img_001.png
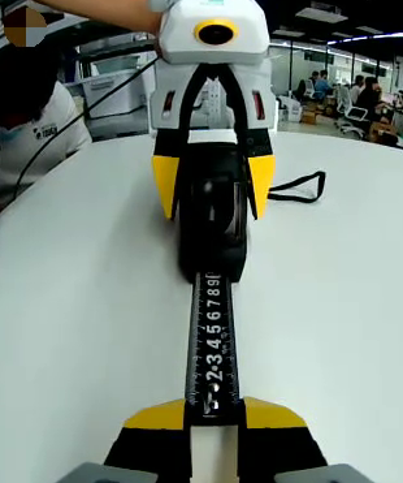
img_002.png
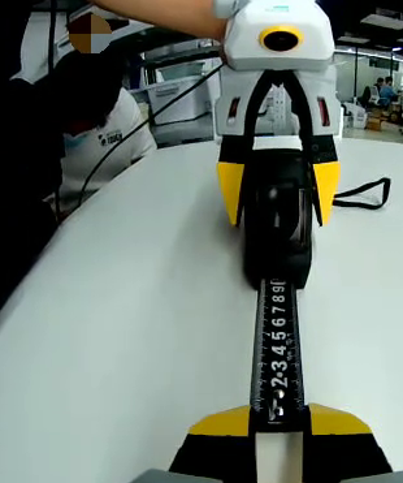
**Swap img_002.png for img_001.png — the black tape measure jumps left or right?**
Left.

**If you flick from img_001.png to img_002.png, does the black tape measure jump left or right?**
Right.

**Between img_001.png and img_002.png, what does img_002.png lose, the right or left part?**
Right.

